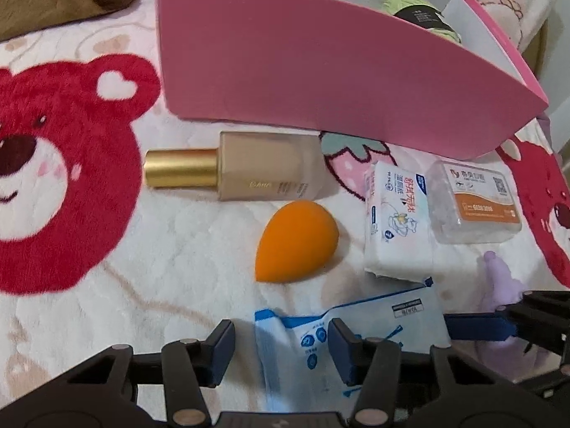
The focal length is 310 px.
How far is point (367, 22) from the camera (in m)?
0.124
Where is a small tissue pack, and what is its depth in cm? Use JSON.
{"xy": [398, 217], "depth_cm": 18.9}
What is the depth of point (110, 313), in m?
0.149
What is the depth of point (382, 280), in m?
0.192
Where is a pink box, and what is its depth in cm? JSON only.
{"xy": [338, 72], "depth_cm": 16.3}
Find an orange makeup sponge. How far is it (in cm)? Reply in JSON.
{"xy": [296, 243], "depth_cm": 16.0}
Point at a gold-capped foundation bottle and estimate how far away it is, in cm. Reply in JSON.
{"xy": [267, 172], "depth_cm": 17.7}
